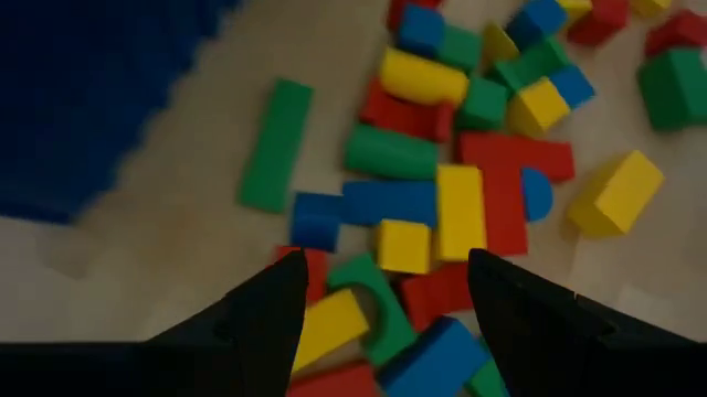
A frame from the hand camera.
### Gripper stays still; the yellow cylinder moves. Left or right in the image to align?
left

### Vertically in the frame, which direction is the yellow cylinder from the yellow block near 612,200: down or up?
up

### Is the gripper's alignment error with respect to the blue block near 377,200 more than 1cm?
yes

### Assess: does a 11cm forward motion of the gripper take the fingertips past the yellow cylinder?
no

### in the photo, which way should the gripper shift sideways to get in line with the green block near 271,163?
left

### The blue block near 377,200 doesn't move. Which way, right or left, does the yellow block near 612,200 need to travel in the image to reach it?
left

